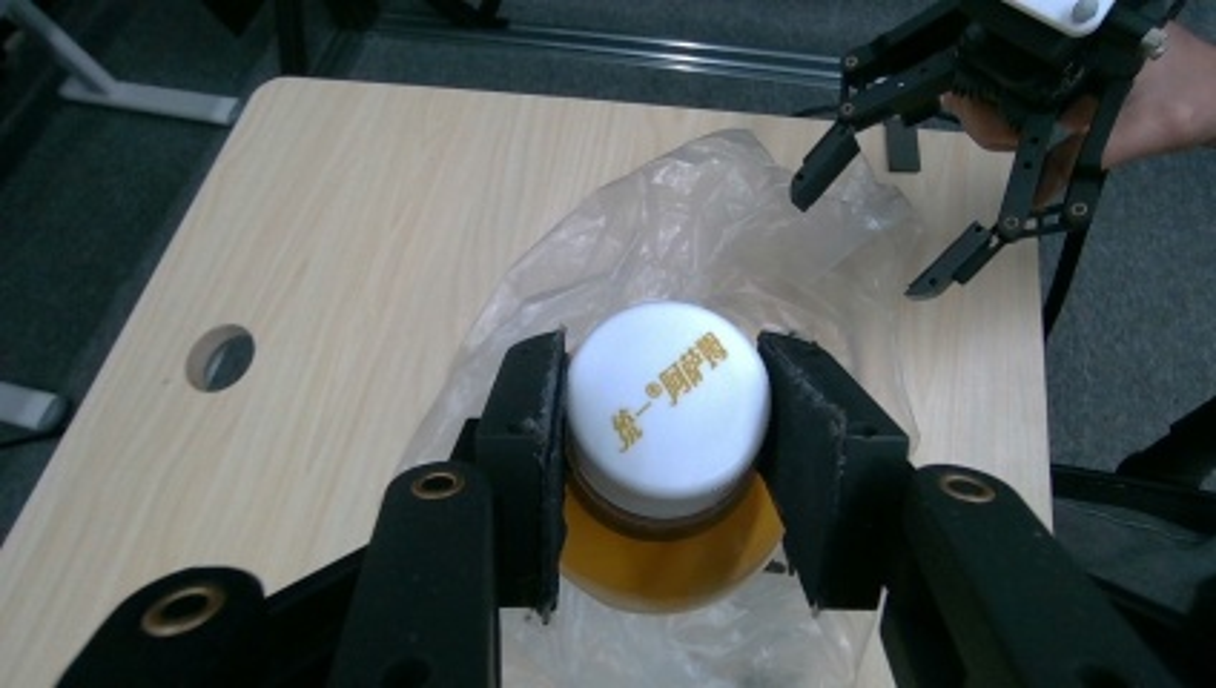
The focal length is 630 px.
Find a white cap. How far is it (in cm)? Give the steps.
Position in the image: (669, 379)
Edge pixels: (668, 302), (668, 517)
Size in the image = 517 − 302 = 215 px
Actual size ≈ 3.2 cm
Depth = focal length × actual size / size in the image = 630 × 3.2 / 215 = 9.4 cm
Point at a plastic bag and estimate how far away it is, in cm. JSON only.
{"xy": [689, 233], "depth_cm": 32.1}
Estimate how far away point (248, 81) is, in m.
1.519
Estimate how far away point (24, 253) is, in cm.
137.8
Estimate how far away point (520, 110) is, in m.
0.479
